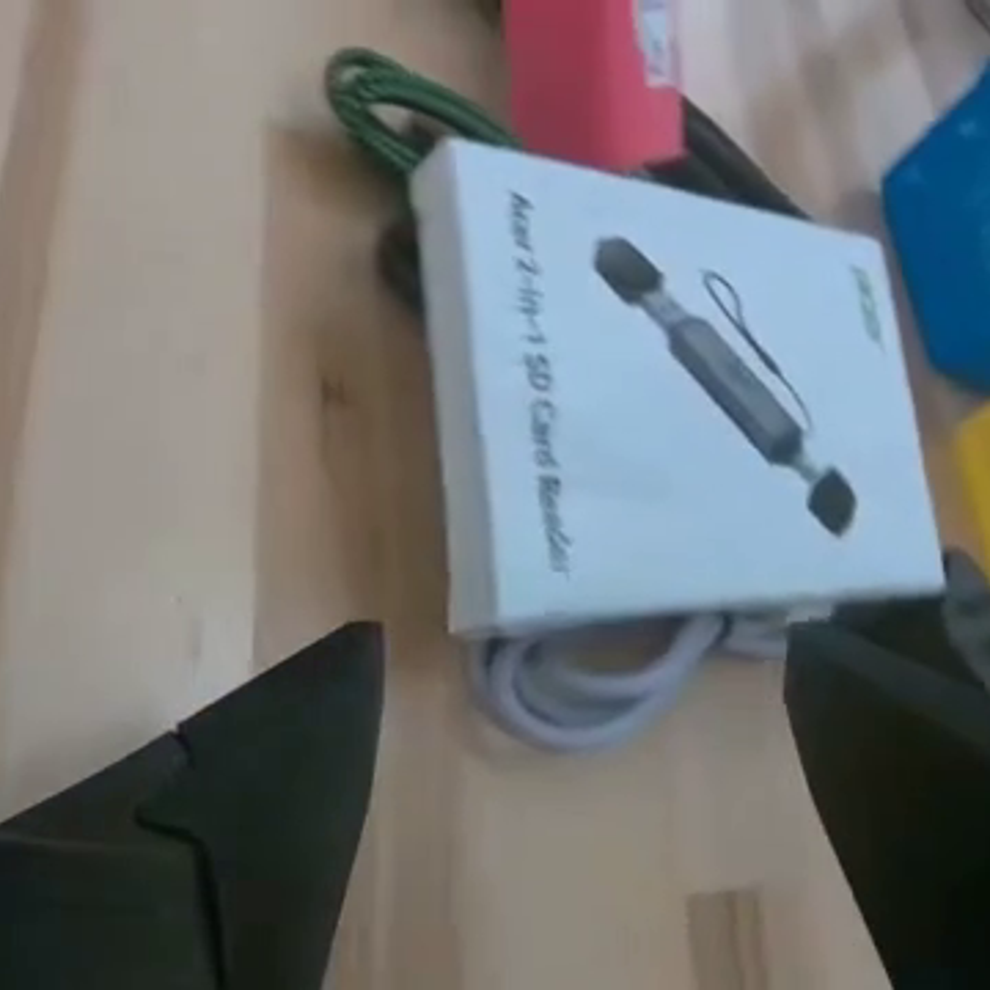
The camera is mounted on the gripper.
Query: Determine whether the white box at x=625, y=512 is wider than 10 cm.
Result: no
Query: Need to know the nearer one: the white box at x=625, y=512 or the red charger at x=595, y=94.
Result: white box
